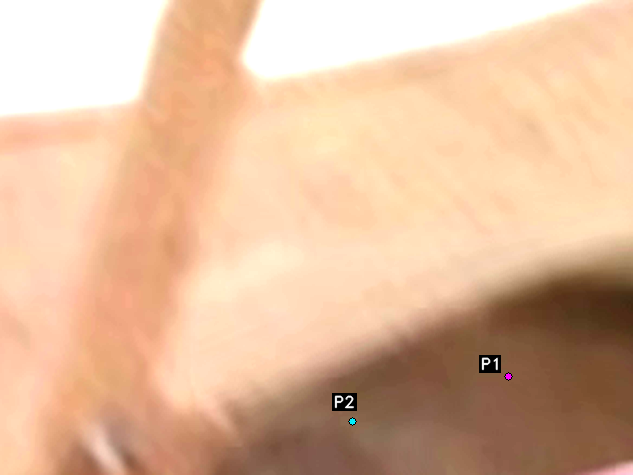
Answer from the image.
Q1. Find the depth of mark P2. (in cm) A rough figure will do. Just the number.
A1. 34

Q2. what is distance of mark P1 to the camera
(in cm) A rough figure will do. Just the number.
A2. 36

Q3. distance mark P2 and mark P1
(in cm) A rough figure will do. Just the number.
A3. 5

